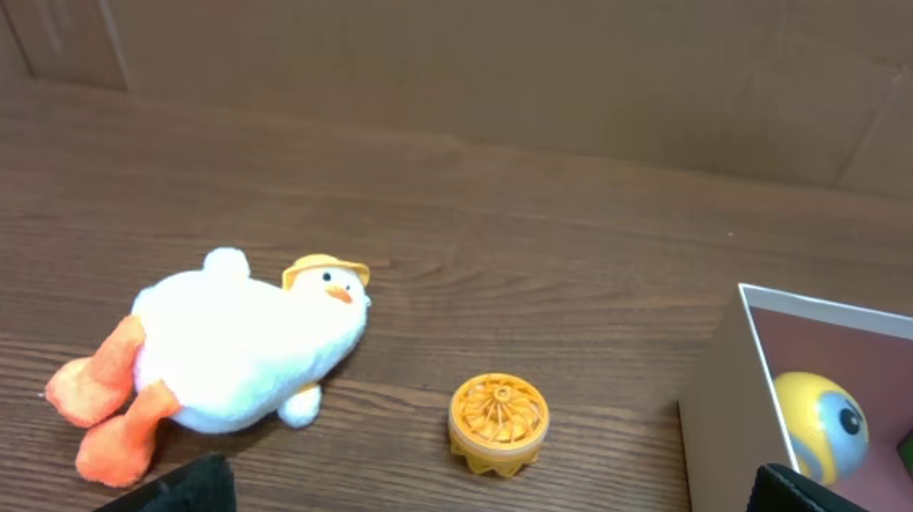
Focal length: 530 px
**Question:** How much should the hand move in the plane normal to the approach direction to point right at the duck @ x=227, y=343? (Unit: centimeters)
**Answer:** 12.0 centimeters left, then 5.2 centimeters down.

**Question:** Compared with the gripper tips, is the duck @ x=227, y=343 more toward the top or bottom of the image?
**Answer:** Top.

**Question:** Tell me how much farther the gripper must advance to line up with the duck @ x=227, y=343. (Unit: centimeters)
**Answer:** 13.1 centimeters.

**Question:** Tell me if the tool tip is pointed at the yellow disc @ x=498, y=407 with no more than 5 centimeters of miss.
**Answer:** No.

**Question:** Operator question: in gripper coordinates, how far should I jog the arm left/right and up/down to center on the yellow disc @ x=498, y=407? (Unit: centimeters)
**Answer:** 0.2 centimeters right, then 10.2 centimeters down.

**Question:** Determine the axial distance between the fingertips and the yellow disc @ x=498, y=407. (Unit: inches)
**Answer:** 5.9 inches.

